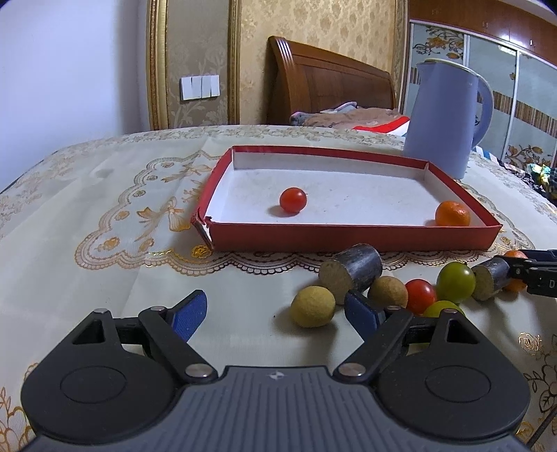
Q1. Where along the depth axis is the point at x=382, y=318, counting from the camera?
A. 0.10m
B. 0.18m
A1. A

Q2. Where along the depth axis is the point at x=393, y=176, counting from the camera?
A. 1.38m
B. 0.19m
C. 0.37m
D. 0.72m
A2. C

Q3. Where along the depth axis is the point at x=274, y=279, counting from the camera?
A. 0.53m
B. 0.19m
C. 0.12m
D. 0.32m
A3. B

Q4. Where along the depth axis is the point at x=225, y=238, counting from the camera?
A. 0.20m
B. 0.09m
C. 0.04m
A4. A

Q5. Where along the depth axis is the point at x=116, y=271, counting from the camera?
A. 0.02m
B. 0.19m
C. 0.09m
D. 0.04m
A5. B

